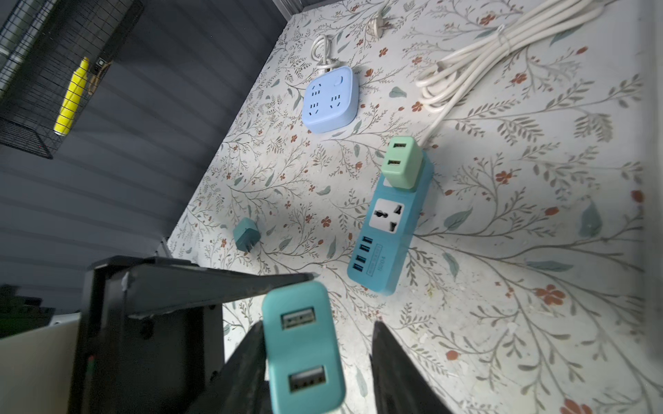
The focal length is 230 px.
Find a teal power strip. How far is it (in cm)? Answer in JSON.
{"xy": [380, 272], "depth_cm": 24.8}
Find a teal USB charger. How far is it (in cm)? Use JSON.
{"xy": [304, 353], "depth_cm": 8.1}
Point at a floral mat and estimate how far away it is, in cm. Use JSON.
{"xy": [501, 250], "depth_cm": 21.9}
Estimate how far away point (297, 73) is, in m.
0.544
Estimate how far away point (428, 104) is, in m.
0.296
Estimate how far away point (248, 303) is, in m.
0.388
